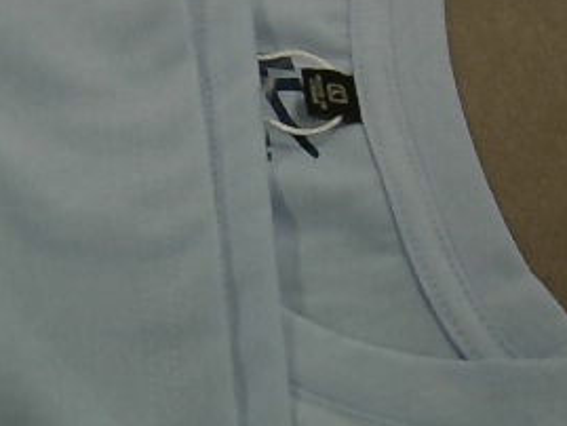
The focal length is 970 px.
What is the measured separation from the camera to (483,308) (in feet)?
0.775

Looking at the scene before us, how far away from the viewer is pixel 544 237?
0.809 feet

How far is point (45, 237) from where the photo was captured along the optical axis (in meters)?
0.249

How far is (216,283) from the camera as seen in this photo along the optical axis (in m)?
0.241

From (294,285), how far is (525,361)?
56mm

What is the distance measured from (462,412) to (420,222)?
0.161 ft

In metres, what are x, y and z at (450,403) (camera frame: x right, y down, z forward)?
(0.037, 0.043, 0.225)

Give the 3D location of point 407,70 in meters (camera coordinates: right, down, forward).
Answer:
(0.032, -0.037, 0.270)

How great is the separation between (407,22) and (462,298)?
82mm

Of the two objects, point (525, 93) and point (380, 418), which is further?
point (525, 93)

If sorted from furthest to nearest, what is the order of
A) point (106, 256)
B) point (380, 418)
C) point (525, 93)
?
1. point (525, 93)
2. point (106, 256)
3. point (380, 418)

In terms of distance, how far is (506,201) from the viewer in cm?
25.2

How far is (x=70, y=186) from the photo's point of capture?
25.6 cm

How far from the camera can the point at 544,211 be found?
25.0cm

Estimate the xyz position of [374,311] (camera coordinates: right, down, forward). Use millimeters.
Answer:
(21, 24, 238)

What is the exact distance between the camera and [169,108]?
10.53 inches

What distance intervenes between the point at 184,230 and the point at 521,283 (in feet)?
0.268

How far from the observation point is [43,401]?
0.226m

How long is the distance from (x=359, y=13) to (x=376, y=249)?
0.072m

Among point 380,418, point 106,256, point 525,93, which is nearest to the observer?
point 380,418

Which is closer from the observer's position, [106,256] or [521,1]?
[106,256]

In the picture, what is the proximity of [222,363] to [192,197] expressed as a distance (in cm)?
4.7

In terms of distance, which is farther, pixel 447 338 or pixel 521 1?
pixel 521 1
